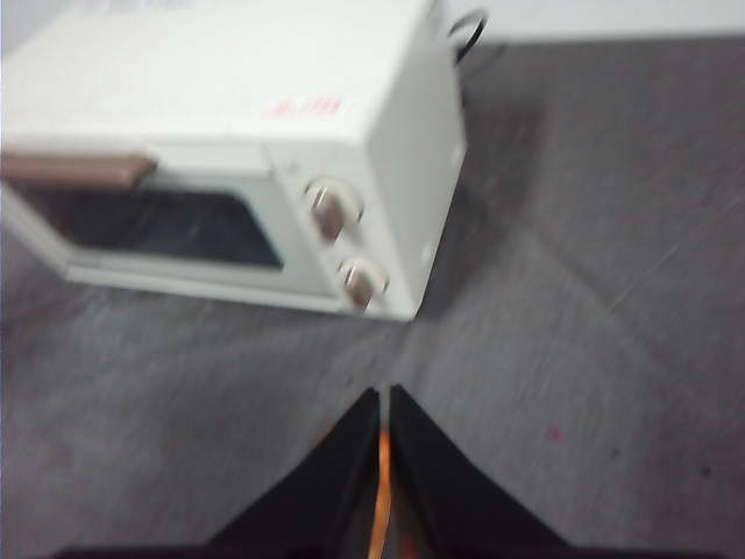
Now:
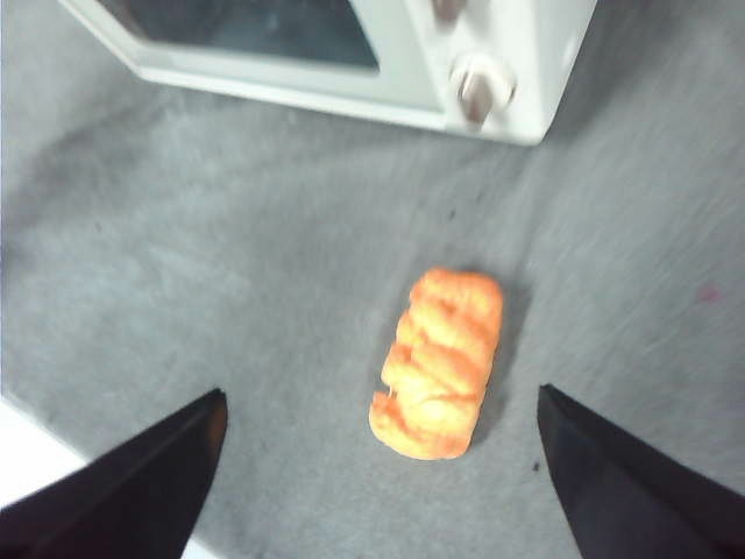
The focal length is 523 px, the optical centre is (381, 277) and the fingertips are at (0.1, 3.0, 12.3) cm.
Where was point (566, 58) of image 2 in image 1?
[424, 259]
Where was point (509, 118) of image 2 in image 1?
[387, 302]
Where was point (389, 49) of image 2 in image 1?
[290, 254]
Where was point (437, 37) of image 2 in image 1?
[324, 246]
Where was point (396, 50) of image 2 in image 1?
[296, 255]
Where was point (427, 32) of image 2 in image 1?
[317, 242]
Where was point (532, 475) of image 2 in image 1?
out of view
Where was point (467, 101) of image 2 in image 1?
[351, 290]
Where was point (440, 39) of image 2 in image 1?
[327, 247]
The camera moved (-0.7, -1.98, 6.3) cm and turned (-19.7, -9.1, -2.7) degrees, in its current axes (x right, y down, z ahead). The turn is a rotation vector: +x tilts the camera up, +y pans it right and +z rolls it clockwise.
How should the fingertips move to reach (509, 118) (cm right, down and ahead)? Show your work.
In image 1: (387, 302)
Lens distortion: small
With the camera's turn undone = (387, 302) rotated by (19.7, 9.1, 2.7) degrees = (477, 118)
Shift in x = 477 - 509 = -32 px
Pixels from centre = 477 - 381 = 96 px
Depth = (focal length · move right - pixels from centre · move ahead) / shift = (523 · (-0.7) - 96 · 6.3) / (-32) = (-366.1 - 604.8) / (-32) = -970.9 / (-32) = 30.3 cm
Right of the camera = (x - centre x) · depth / focal length = (509 - 381) · 30.3 / 523 = 7.4 cm
Down from the camera = (y - centre y) · depth / focal length = (118 - 277) · 30.3 / 523 = -9.2 cm
Offset = (right, down, depth) - fingertips = (7.4, -9.2, 30.3) - (0.1, 3.0, 12.3) = (7.3, -12.2, 18.0) cm
Between the fingers? no
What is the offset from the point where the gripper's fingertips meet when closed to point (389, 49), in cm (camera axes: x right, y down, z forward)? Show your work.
In image 1: (290, 254)
Lens distortion: small, but the point shifts too little to triangulate reliably
Depth ≈ 30.2 cm
Right of the camera = (x - centre x) · depth / focal length = (389 - 381) · 30.2 / 523 = 0.5 cm
Down from the camera = (y - centre y) · depth / focal length = (49 - 277) · 30.2 / 523 = -13.2 cm
Offset = (right, down, depth) - fingertips = (0.5, -13.2, 30.2) - (0.1, 3.0, 12.3) = (0.4, -16.2, 17.9) cm
Between the fingers? no
